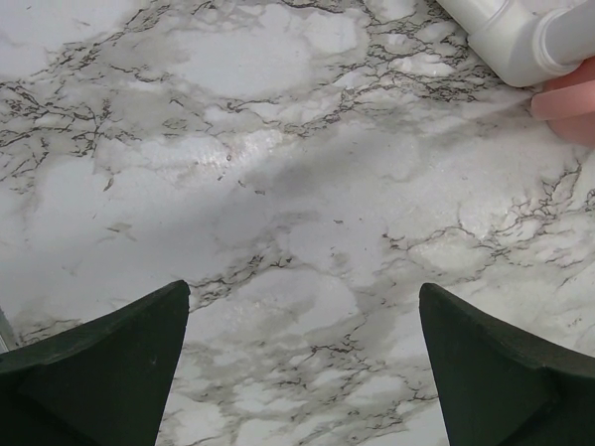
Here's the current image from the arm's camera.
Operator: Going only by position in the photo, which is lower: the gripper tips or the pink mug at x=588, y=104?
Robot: The gripper tips are lower in the photo.
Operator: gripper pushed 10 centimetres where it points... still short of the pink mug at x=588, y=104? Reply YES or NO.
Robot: NO
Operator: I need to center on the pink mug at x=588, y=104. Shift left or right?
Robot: Right, judging by the image.
